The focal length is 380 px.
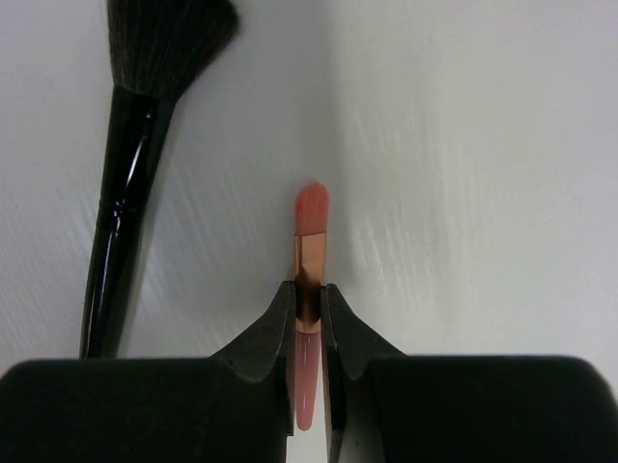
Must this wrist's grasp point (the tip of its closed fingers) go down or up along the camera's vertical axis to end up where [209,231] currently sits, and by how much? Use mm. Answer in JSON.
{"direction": "up", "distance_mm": 23}

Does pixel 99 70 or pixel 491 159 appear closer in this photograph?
pixel 99 70

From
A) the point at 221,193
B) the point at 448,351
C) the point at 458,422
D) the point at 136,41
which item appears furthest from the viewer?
the point at 448,351

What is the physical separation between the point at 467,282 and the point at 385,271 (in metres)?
0.037

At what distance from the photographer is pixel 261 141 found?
133 millimetres

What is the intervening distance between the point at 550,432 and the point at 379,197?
0.118 m

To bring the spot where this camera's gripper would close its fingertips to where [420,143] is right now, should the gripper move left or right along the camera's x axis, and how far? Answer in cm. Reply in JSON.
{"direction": "right", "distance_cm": 4.1}

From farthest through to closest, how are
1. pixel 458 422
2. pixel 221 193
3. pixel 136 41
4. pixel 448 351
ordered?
pixel 448 351 > pixel 221 193 > pixel 136 41 > pixel 458 422

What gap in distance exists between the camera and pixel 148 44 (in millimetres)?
114

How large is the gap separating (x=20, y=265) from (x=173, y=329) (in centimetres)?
5.8

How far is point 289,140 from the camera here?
13.4 cm

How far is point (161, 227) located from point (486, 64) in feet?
0.427

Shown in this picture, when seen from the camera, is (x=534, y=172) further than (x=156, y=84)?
Yes

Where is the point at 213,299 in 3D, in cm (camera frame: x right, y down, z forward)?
(-4.0, 2.5, 14.8)

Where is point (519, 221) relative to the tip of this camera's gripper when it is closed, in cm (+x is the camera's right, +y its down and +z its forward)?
(8.7, -2.8, 0.6)

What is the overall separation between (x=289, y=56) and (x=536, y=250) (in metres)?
0.127

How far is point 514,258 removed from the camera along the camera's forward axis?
161 millimetres

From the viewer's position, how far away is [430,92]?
0.442 feet

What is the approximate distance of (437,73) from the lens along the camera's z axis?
13.3cm

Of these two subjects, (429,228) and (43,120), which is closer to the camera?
(43,120)

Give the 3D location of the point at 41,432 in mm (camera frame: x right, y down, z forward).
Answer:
(-22, 16, 30)

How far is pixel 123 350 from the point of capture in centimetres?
14.9

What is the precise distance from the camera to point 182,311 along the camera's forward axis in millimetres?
147

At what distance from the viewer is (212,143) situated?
13.1 centimetres

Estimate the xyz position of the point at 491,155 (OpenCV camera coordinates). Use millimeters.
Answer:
(68, -31, 145)

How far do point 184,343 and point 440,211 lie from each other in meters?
0.115

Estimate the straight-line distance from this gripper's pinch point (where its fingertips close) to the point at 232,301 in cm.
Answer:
3.0
